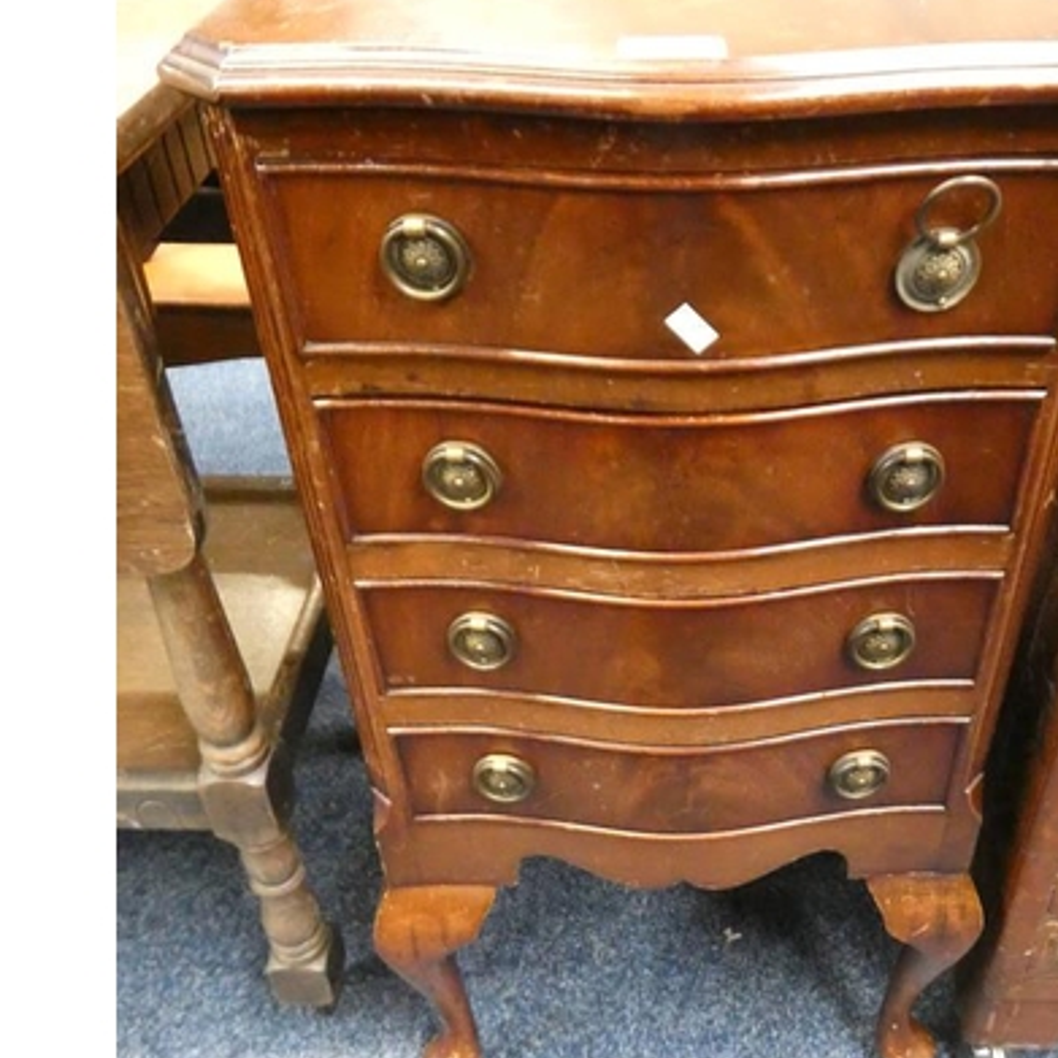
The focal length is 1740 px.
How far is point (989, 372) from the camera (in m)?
0.922
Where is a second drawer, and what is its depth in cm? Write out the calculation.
Location: (677, 472)
Edges: (336, 477), (1024, 461)
Apparent span = √((1024 - 336)² + (477 - 461)²) = 688 px
Physical span ≈ 37.4 cm
Distance from the camera = focal length × physical span / apparent span = 1740 × 37.4 / 688 = 94.6 cm
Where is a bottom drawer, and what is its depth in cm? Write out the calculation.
Location: (677, 777)
Edges: (407, 783), (948, 772)
Apparent span = √((948 - 407)² + (783 - 772)²) = 541 px
Physical span ≈ 34.1 cm
Distance from the camera = focal length × physical span / apparent span = 1740 × 34.1 / 541 = 109.7 cm
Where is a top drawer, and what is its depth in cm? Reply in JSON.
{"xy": [675, 255], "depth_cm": 86.4}
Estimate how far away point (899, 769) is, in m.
1.108
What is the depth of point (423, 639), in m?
1.036
